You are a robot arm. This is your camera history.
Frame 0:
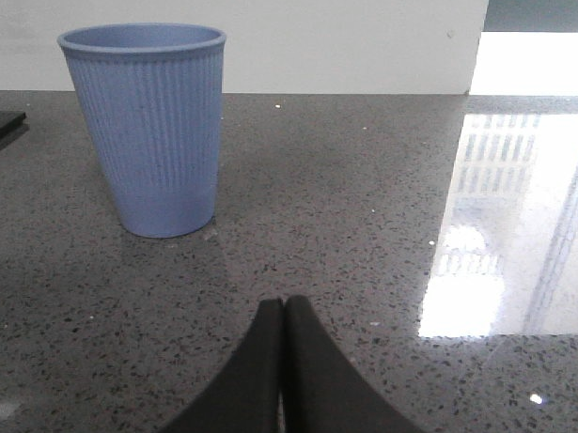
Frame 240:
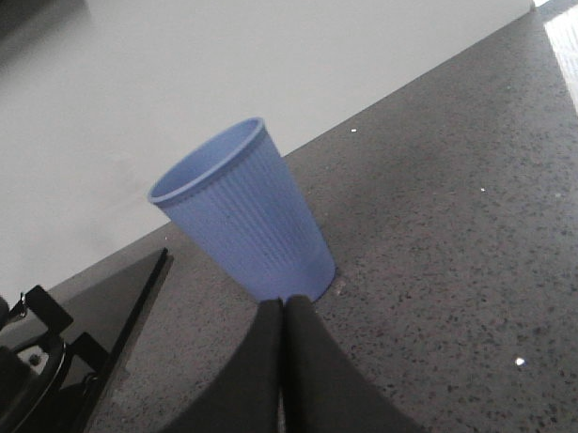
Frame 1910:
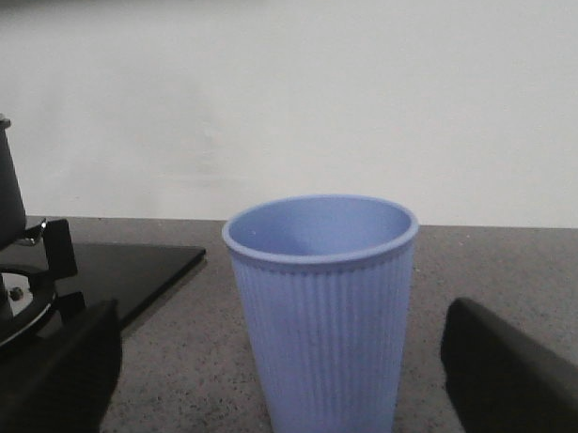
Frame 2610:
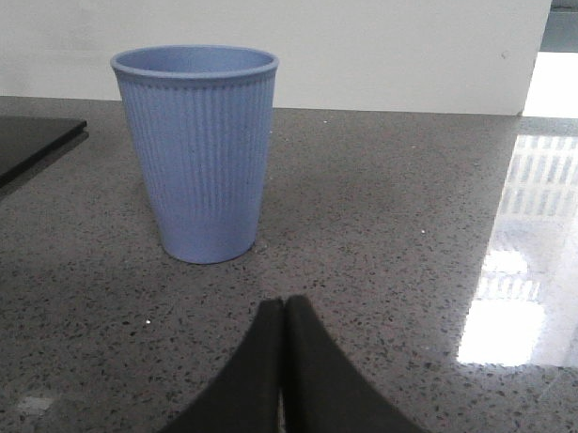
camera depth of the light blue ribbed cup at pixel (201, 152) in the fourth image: 22.1 centimeters
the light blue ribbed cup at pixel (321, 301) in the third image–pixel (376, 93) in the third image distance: 35.3 centimeters
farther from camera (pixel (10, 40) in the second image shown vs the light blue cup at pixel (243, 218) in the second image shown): pixel (10, 40) in the second image shown
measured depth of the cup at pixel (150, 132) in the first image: 21.9 centimeters
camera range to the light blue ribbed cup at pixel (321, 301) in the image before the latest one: 16.8 centimeters
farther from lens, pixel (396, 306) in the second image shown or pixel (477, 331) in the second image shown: pixel (396, 306) in the second image shown
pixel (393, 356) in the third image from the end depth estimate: 21.7 centimeters
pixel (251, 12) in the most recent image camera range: 50.4 centimeters
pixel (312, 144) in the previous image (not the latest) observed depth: 50.4 centimeters
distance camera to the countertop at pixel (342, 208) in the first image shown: 30.7 centimeters
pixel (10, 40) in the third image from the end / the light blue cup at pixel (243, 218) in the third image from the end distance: 46.1 centimeters
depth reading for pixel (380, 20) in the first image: 50.2 centimeters
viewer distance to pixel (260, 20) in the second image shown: 50.7 centimeters
